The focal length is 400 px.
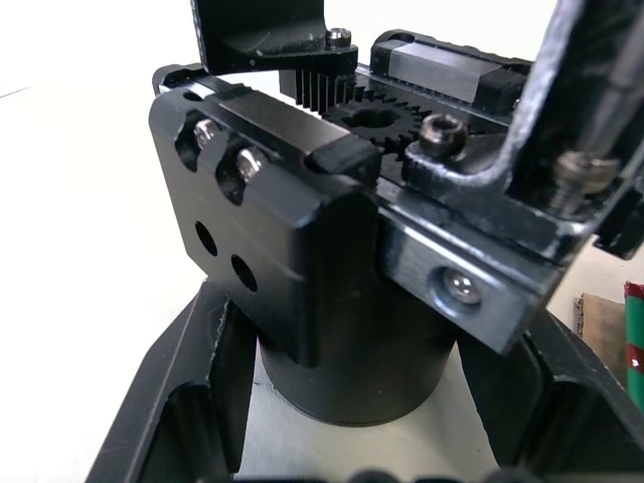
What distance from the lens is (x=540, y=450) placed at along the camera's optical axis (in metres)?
0.064

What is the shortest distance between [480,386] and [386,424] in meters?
0.023

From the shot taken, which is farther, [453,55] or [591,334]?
[591,334]

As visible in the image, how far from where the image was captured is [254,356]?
0.081 metres

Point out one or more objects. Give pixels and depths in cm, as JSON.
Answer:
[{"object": "toothed gear", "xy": [367, 115], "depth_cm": 6.8}]

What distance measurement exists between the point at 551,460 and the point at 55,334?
0.115m

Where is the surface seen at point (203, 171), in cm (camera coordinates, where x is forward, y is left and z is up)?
(5.7, 1.7, 1.0)

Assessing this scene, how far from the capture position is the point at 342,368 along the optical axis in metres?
0.073

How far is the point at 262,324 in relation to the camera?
0.063 metres

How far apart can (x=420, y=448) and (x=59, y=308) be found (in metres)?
0.100

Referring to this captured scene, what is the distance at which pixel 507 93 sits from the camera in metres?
0.064

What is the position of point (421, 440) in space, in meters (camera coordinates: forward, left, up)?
(0.087, -0.022, -0.045)

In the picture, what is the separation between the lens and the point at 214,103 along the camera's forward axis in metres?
0.063

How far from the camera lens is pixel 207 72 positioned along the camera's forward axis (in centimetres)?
7.1

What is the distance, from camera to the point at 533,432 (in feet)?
0.208

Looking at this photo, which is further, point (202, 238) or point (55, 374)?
point (55, 374)

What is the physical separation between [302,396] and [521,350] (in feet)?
0.144
